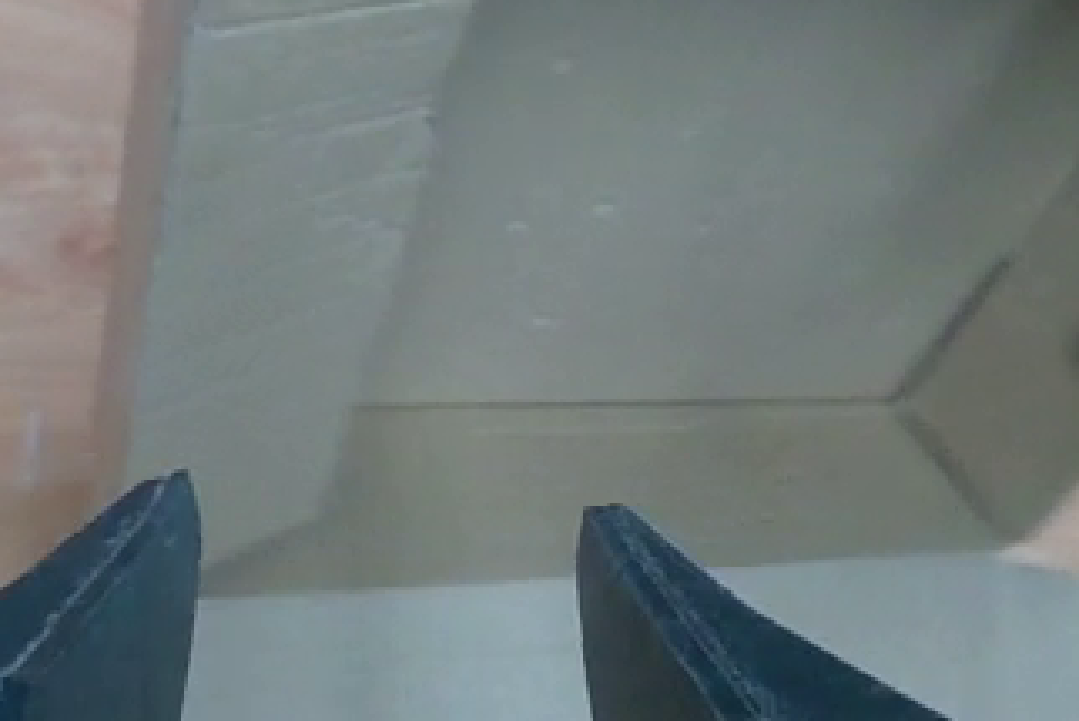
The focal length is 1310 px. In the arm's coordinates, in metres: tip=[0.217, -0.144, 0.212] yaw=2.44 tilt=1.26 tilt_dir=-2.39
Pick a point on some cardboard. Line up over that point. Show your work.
Cardboard: at (678, 135)
Spot straight below the gripper: (84, 699)
Error right in the picture ≈ 0.105 m
Error up in the picture ≈ 0.124 m
Picture right, in the arm's axes = (cos(yaw), sin(yaw)) = (cos(2.44), sin(2.44)) = (-0.764, 0.645)
Picture up, in the arm's axes = (-sin(yaw), cos(yaw)) = (-0.645, -0.764)
Move = error right × picture right + error up × picture up = 0.105 × (-0.764, 0.645) + 0.124 × (-0.645, -0.764) = (-0.160, -0.027) m
Target = tip + move = (0.217, -0.144) + (-0.160, -0.027) = (0.057, -0.171) m
Length of the move = √((-0.160)² + (-0.027)²) = 0.162 m
Lined up before the move (within 0.02 m)? 0.162 ≥ 0.02, so no
